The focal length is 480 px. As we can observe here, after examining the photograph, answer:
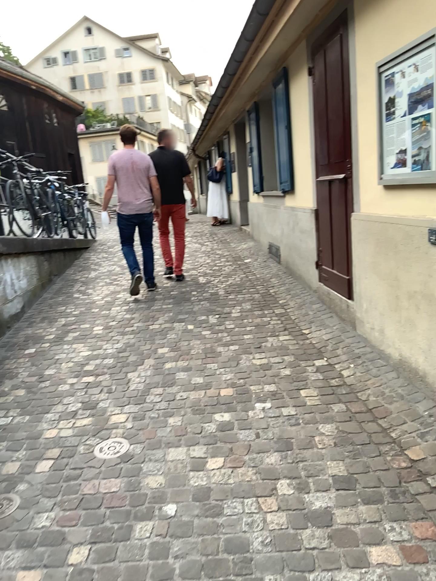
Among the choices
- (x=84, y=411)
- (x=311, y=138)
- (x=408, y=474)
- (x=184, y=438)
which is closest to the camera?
(x=408, y=474)

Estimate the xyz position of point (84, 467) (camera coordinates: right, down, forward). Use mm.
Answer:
(-680, 901, 2441)

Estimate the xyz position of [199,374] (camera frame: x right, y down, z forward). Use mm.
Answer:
(-134, 602, 3398)

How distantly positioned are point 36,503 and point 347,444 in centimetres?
152

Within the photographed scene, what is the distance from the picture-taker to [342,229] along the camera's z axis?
377 centimetres

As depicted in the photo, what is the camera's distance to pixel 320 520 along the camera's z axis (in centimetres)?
198

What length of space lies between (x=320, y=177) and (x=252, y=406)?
218cm

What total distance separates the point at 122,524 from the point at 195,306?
301cm

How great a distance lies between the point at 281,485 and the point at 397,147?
193 centimetres

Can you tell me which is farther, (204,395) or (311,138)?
(311,138)

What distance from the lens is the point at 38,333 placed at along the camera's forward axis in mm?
4492

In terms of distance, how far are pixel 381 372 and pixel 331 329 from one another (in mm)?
873

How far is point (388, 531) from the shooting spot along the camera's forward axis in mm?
1896

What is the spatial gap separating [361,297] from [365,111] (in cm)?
130

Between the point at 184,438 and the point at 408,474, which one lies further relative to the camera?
the point at 184,438

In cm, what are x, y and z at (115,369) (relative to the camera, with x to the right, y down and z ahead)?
(-76, 60, 356)

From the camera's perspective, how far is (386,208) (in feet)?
9.80

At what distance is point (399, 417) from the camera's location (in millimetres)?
2621

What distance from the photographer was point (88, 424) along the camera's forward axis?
285 centimetres

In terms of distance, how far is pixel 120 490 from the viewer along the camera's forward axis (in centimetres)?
225

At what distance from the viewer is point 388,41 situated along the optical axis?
2.78 m

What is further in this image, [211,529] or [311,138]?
[311,138]

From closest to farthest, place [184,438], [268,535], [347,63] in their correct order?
[268,535] < [184,438] < [347,63]
